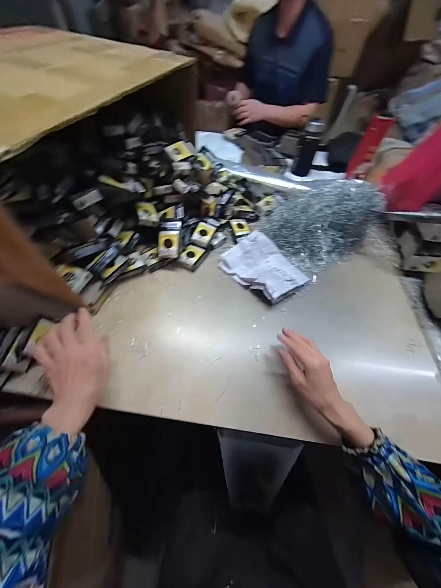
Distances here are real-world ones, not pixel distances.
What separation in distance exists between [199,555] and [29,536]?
34.6 cm

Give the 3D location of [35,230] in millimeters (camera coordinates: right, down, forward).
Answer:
(-329, -113, 383)

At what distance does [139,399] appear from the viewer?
38.0 centimetres

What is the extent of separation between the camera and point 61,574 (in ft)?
1.02

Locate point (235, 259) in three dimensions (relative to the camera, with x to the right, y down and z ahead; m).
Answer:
(0.038, -0.090, 0.562)

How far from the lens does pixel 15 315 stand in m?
0.43

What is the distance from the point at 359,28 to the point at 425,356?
2.32 m

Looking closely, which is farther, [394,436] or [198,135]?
[198,135]

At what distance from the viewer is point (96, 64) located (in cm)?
41.3

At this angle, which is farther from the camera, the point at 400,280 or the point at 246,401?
the point at 400,280

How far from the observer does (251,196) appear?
0.71 metres

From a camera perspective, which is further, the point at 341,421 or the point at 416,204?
the point at 416,204

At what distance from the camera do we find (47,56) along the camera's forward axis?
0.42 m

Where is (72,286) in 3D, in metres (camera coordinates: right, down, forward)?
(-0.286, -0.015, 0.418)

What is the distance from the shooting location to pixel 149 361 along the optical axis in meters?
0.43

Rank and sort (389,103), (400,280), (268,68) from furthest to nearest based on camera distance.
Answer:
(389,103)
(268,68)
(400,280)

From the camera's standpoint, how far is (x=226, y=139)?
1.01m

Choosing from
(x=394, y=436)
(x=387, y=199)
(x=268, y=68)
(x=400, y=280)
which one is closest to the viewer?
(x=394, y=436)

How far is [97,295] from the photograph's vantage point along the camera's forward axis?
1.542 ft

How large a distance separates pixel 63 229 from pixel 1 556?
435 millimetres

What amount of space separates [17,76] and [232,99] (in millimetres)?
944

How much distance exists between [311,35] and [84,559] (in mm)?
1668

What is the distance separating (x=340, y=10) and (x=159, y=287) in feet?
7.54
